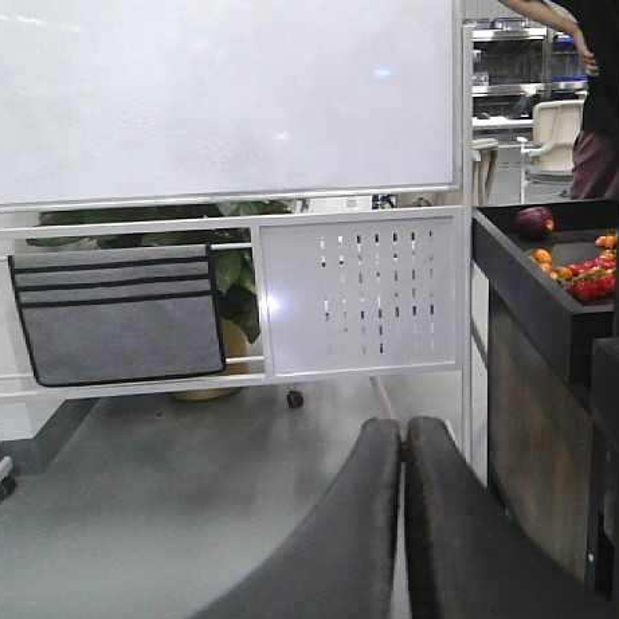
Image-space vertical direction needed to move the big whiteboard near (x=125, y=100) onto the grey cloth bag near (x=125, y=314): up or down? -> Down.
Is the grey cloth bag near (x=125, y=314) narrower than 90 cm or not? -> Yes.
